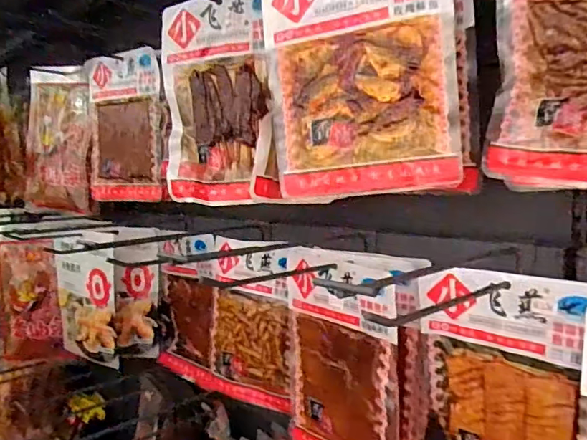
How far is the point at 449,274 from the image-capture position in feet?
1.74

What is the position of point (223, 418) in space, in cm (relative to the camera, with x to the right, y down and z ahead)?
(-11.3, 31.9, 80.8)

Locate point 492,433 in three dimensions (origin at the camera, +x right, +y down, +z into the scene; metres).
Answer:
(0.191, 0.208, 0.522)

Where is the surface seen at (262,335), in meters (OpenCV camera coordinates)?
(-0.046, 0.165, 0.728)

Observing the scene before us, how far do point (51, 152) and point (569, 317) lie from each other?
85.8 centimetres

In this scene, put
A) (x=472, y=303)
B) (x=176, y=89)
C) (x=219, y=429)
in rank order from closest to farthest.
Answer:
(x=472, y=303), (x=176, y=89), (x=219, y=429)

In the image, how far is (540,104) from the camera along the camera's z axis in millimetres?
418

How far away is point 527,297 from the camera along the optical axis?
1.594ft

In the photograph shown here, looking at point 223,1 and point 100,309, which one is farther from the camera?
point 100,309

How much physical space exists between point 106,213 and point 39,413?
0.61 metres

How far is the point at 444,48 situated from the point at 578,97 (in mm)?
113

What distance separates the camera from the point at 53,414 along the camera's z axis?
119.8cm

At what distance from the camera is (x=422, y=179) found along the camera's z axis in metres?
0.48

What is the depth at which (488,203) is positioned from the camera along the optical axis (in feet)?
1.64

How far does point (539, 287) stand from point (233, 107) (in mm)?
355

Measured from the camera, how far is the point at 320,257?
606 mm

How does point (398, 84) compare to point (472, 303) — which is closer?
point (398, 84)

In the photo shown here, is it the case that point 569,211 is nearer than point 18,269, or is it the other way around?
point 569,211

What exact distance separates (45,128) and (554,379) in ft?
2.94

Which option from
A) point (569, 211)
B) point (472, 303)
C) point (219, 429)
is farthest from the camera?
point (219, 429)

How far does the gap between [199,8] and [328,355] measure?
427 millimetres

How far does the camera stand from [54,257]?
930mm

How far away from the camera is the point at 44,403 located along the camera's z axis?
1.18 metres
